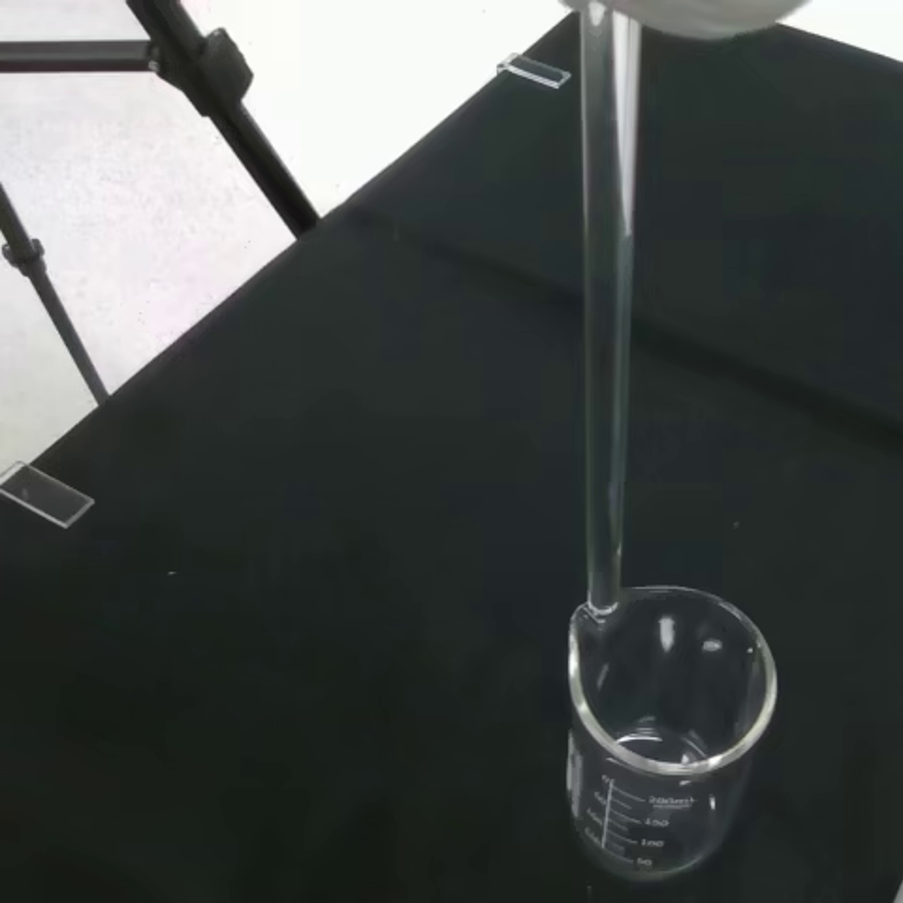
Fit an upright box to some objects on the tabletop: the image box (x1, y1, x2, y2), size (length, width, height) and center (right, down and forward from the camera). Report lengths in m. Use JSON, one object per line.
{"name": "clear glass beaker", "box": [568, 587, 777, 880], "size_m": [0.067, 0.065, 0.097], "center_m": [0.074, 0.104, 0.403]}

